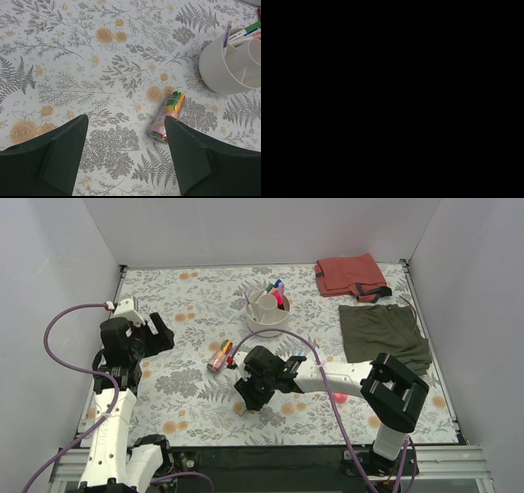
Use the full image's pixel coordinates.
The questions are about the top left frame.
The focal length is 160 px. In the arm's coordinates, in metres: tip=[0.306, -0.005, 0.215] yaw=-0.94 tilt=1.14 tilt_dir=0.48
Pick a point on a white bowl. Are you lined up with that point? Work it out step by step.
White bowl: at (222, 67)
Where the gripper would land if lowered straight down: (98, 129)
Offset right in the picture ≈ 0.246 m
Offset up in the picture ≈ 0.130 m
Picture right, in the arm's axes = (cos(yaw), sin(yaw)) = (cos(-0.94), sin(-0.94)) = (0.590, -0.808)
Picture up, in the arm's axes = (-sin(yaw), cos(yaw)) = (0.808, 0.590)
Move = offset right × picture right + offset up × picture up = 0.246 × (0.590, -0.808) + 0.130 × (0.808, 0.590) = (0.250, -0.122) m
Target = tip + move = (0.306, -0.005) + (0.250, -0.122) = (0.556, -0.127) m
Length of the move = √(0.250² + (-0.122)²) = 0.278 m
Lined up (within 0.02 m)? 0.278 ≥ 0.02, so no
